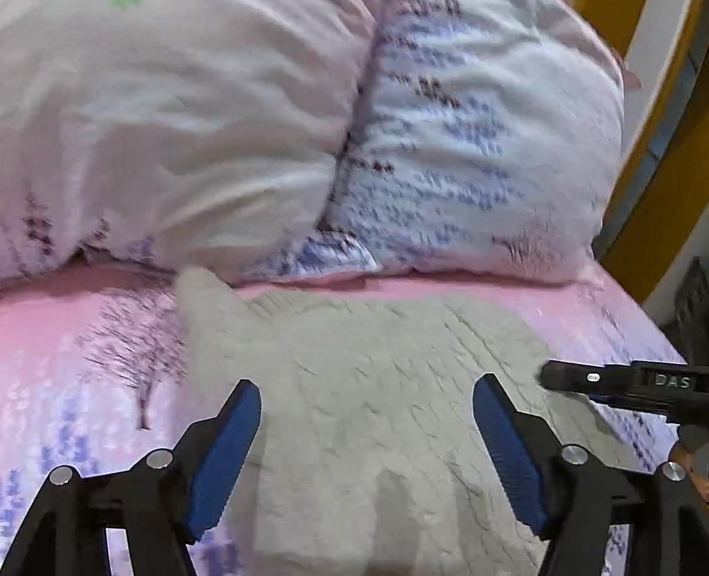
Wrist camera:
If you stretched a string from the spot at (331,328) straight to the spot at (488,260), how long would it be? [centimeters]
Approximately 21.5 cm.
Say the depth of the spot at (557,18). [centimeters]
It's about 28.3 cm away.
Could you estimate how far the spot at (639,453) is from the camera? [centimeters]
About 25.7 cm.
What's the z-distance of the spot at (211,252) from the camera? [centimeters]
It's roughly 25.3 cm from the lens.
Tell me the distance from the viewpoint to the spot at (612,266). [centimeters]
It's about 136.3 cm away.
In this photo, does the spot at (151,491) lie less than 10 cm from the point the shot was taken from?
Yes
